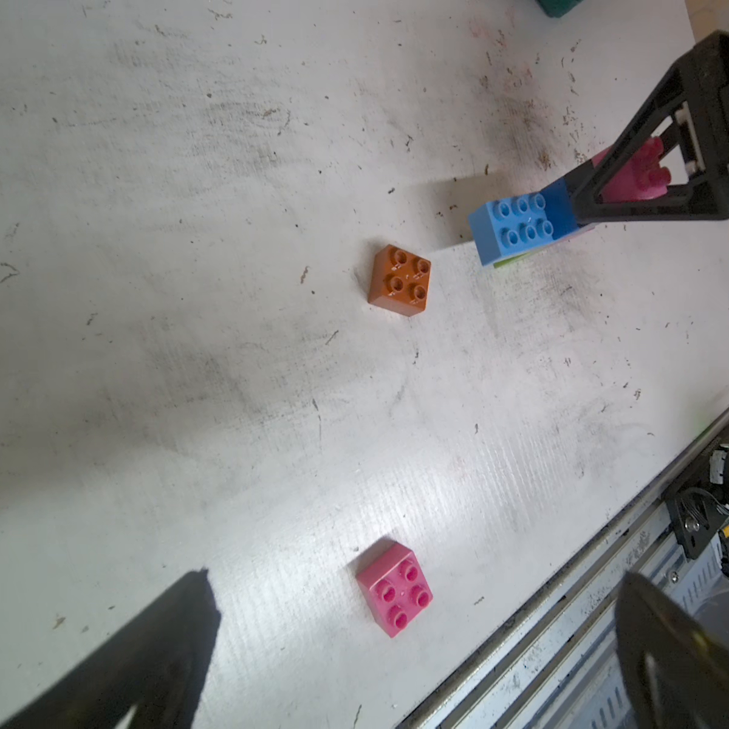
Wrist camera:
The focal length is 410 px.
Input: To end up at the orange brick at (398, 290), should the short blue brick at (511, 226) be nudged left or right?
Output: Left.
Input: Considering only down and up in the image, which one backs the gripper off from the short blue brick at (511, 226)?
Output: Down.
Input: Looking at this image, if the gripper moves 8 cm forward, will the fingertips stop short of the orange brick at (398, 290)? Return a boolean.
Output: True
